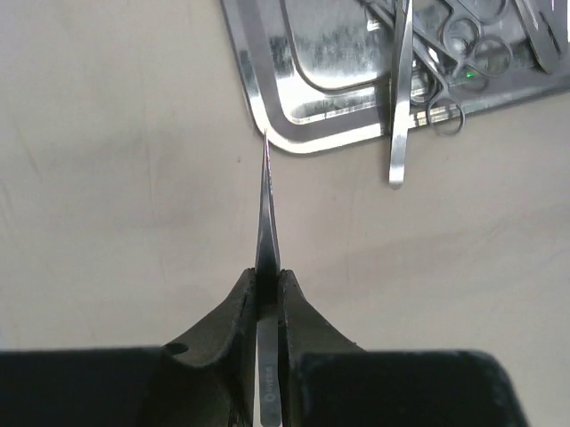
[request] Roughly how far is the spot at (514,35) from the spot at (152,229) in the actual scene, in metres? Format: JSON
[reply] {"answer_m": 0.276}
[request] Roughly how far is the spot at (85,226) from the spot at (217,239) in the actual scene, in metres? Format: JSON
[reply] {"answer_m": 0.090}
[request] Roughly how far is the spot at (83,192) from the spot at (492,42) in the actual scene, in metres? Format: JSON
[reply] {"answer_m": 0.289}
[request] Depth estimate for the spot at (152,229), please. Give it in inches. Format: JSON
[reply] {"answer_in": 9.4}
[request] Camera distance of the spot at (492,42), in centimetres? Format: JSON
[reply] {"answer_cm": 22.7}
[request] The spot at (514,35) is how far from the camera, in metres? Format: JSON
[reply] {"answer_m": 0.227}
